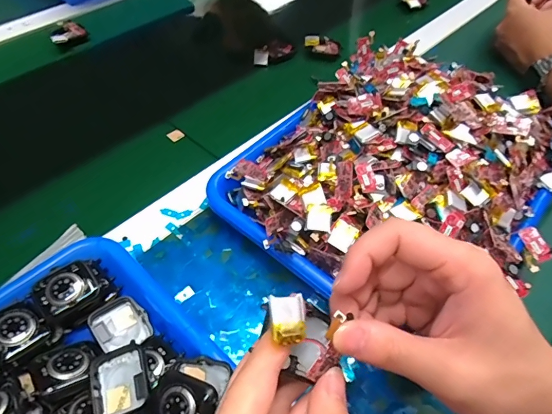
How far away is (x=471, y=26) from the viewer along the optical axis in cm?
56.4

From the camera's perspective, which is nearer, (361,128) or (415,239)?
(415,239)

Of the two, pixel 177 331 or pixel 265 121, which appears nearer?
pixel 177 331

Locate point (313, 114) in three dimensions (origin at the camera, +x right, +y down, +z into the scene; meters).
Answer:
(0.038, -0.094, 0.412)

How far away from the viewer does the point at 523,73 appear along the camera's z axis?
0.54 metres

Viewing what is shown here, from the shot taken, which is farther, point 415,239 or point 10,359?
point 10,359

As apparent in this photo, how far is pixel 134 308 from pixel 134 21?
0.59 metres

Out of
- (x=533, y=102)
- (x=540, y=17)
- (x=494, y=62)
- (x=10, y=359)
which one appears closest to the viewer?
(x=10, y=359)

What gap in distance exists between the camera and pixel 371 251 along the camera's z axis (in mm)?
198

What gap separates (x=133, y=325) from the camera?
31.3cm

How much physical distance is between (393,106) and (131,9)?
1.770 feet

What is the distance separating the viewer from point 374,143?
1.149ft

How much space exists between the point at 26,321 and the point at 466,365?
28.3 centimetres

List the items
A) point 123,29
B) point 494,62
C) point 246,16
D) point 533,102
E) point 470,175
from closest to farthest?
point 470,175, point 533,102, point 494,62, point 123,29, point 246,16

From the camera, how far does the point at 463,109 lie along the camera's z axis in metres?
0.37

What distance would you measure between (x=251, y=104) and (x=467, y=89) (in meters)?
0.30

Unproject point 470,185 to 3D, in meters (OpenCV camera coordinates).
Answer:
(0.158, -0.018, 0.330)

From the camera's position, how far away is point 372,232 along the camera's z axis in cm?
20.0

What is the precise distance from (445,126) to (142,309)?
29.6 centimetres

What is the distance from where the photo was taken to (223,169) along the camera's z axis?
38.1 cm

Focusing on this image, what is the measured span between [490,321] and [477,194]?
0.17 m

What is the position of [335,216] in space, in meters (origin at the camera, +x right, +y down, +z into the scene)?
(0.048, 0.008, 0.327)

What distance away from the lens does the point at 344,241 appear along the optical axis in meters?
0.31
